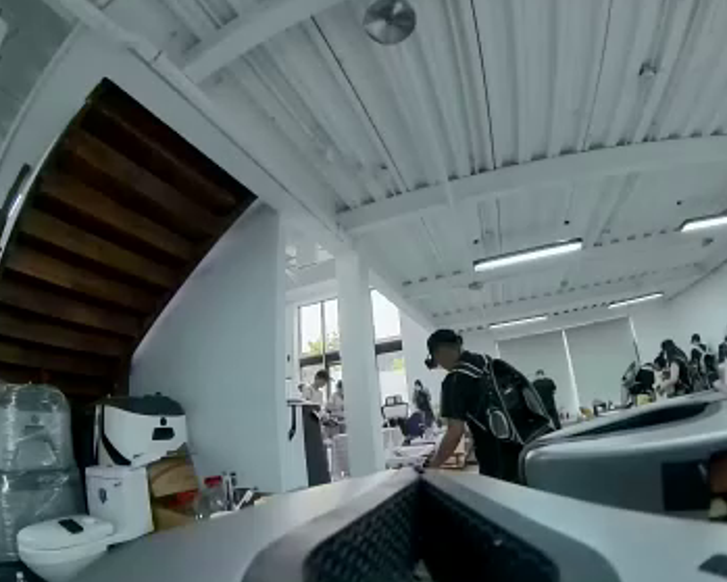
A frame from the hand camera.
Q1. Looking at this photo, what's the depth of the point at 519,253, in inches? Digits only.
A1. 119.6

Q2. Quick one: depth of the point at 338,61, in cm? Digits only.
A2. 155.0

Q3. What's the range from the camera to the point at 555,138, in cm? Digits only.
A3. 201.7

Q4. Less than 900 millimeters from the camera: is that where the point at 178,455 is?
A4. No

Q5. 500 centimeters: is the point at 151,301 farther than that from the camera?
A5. No

